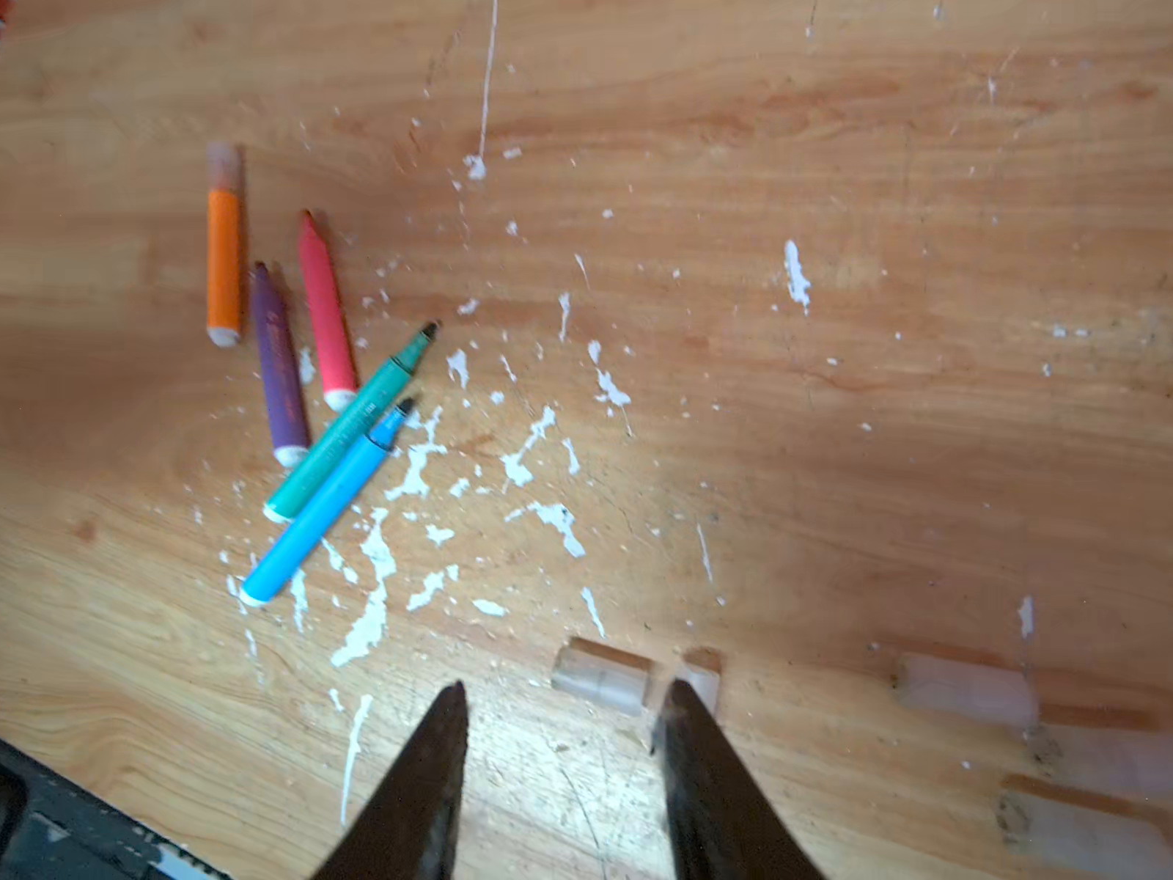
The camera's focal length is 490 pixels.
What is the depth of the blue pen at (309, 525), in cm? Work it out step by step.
Physical size ≈ 12.3 cm
Edges: (247, 603), (412, 398)
Size in pixels = √((412 − 247)² + (603 − 398)²) = 263 px
Distance = focal length × physical size / size in pixels = 490 × 12.3 / 263 = 22.9 cm
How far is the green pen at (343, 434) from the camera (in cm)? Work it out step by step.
Physical size ≈ 12.4 cm
Edges: (270, 519), (438, 325)
Size in pixels = √((438 − 270)² + (519 − 325)²) = 257 px
Distance = focal length × physical size / size in pixels = 490 × 12.4 / 257 = 23.6 cm
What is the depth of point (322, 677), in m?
0.23
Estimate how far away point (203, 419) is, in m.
0.29
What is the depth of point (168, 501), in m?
0.29
